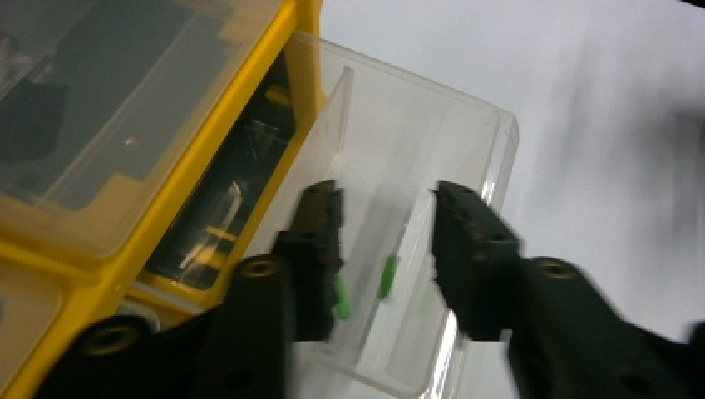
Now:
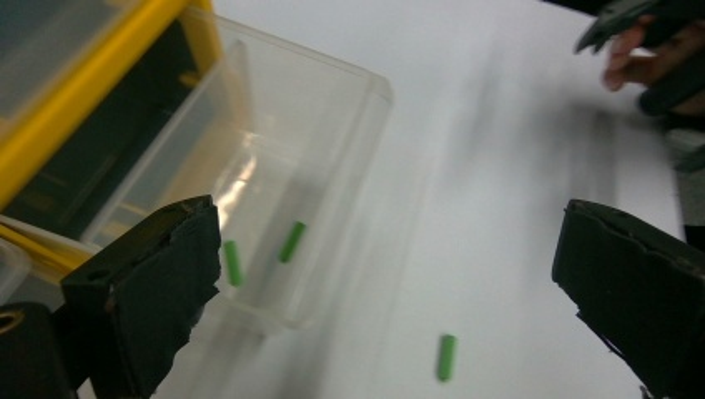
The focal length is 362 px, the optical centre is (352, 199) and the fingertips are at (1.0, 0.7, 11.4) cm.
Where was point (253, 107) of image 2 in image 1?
[346, 127]
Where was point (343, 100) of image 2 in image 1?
[454, 131]
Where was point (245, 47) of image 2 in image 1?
[353, 73]
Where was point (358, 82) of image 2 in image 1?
[479, 115]
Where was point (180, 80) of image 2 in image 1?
[266, 96]
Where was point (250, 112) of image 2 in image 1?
[343, 132]
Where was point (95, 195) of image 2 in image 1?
[187, 219]
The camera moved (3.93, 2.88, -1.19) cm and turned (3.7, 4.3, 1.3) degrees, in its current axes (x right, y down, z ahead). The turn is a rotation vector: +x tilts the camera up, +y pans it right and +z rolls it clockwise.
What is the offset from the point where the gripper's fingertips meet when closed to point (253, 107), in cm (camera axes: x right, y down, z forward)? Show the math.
Match in image 1: (346, 127)
Lens distortion: small
With the camera's turn undone = (346, 127) rotated by (-3.7, -4.3, -1.3) degrees = (318, 151)
Disparity in x = 318 - 253 = 65 px
Pixels from centre = 318 - 352 = -34 px
Depth = (focal length × move right - pixels from centre × move ahead) / disparity = (362 × 3.93 - (-34) × (-1.19)) / 65 = (1422.66 - 40.46) / 65 = 1382.2 / 65 = 21.3 cm
Right of the camera = (x - centre x) × depth / focal length = (253 - 352) × 21.3 / 362 = -5.8 cm
Down from the camera = (y - centre y) × depth / focal length = (107 - 199) × 21.3 / 362 = -5.4 cm
Offset = (right, down, depth) - fingertips = (-5.8, -5.4, 21.3) - (1.0, 0.7, 11.4) = (-6.8, -6.1, 9.9) cm
Between the fingers? no
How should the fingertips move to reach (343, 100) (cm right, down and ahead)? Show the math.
Match in image 1: (454, 131)
Lens distortion: small
With the camera's turn undone = (454, 131) rotated by (-3.7, -4.3, -1.3) degrees = (423, 154)
Disparity in x = 423 - 343 = 80 px
Pixels from centre = 423 - 352 = 71 px
Depth = (focal length × move right - pixels from centre × move ahead) / disparity = (362 × 3.93 - 71 × (-1.19)) / 80 = (1422.66 - (-84.49)) / 80 = 1507.15 / 80 = 18.8 cm
Right of the camera = (x - centre x) × depth / focal length = (343 - 352) × 18.8 / 362 = -0.5 cm
Down from the camera = (y - centre y) × depth / focal length = (100 - 199) × 18.8 / 362 = -5.1 cm
Offset = (right, down, depth) - fingertips = (-0.5, -5.1, 18.8) - (1.0, 0.7, 11.4) = (-1.5, -5.8, 7.4) cm
Between the fingers? no
